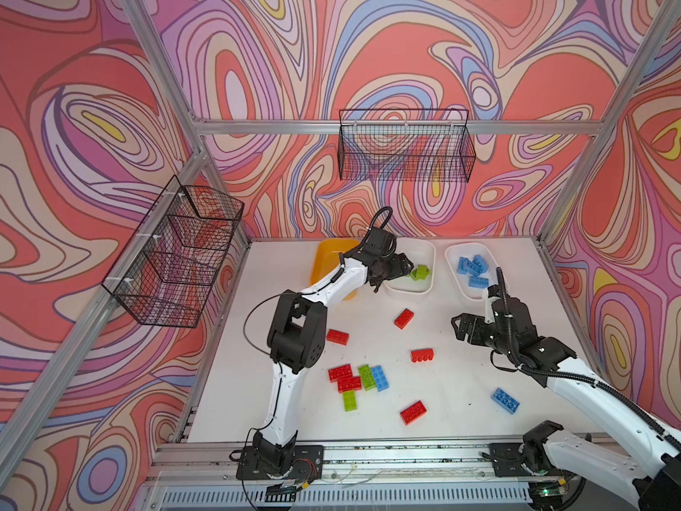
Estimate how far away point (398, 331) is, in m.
0.988
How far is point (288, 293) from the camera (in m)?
0.582
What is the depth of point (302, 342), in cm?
56.1
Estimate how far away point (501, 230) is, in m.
1.283
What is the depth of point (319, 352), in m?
0.604
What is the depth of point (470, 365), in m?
0.909
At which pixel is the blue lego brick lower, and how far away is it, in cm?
(476, 268), 111.6 cm
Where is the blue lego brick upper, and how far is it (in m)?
(464, 265), 1.114 m
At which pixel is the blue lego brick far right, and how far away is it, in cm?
(505, 401), 82.5 cm
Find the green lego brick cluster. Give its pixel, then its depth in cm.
(368, 380), 86.2 cm
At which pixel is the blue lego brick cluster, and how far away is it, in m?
(379, 373), 0.875 m
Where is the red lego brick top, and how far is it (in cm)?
(402, 322), 99.0 cm
